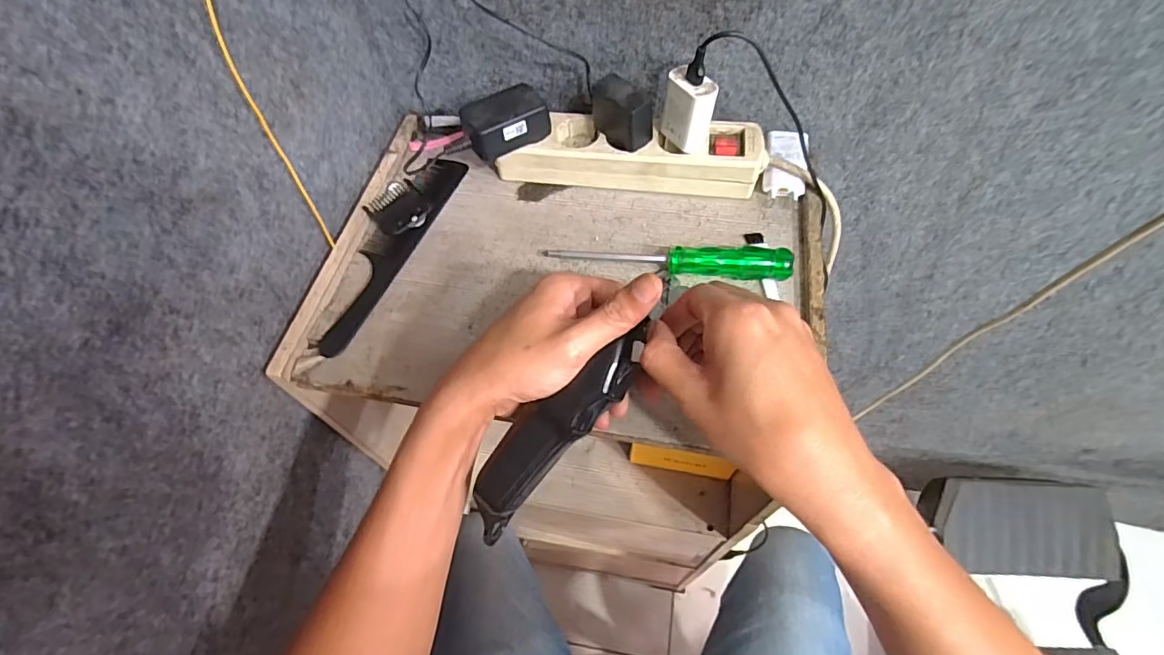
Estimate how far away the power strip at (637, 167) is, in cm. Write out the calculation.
Edge pixels: (495, 160), (759, 177)
Actual size across the view ≈ 23.7 cm
Size in the image = √((759 − 495)² + (177 − 160)²) = 265 px
Focal length ≈ 530 px
Depth = focal length × actual size ÷ size in the image = 530 × 23.7 ÷ 265 = 47.4 cm
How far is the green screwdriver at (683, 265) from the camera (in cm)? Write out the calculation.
Edge pixels: (544, 256), (794, 256)
Actual size across the view ≈ 20.0 cm
Size in the image = 794 − 544 = 250 px
Depth = focal length × actual size ÷ size in the image = 530 × 20.0 ÷ 250 = 42.4 cm
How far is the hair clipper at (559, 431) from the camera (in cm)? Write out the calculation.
Edge pixels: (648, 317), (477, 510)
Actual size across the view ≈ 16.7 cm
Size in the image = √((648 − 477)² + (510 − 317)²) = 258 px
Depth = focal length × actual size ÷ size in the image = 530 × 16.7 ÷ 258 = 34.3 cm
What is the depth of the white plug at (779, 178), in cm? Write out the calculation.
Edge pixels: (788, 131), (782, 197)
Actual size across the view ≈ 5.8 cm
Size in the image = √((788 − 782)² + (197 − 131)²) = 66 px
Depth = focal length × actual size ÷ size in the image = 530 × 5.8 ÷ 66 = 46.6 cm
